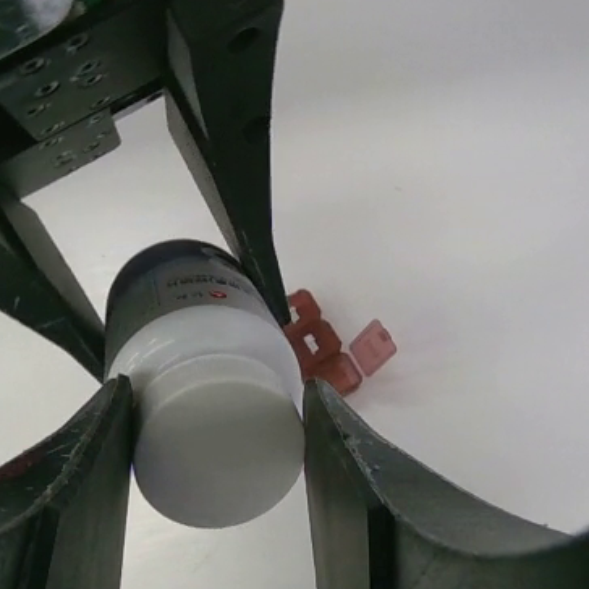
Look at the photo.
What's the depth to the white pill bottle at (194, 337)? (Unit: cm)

About 14.7 centimeters.

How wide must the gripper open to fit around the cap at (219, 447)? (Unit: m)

It measures about 0.036 meters.

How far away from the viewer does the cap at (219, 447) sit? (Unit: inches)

5.4 inches from the camera.

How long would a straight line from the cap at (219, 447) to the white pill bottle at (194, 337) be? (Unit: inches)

I'd say 1.0 inches.

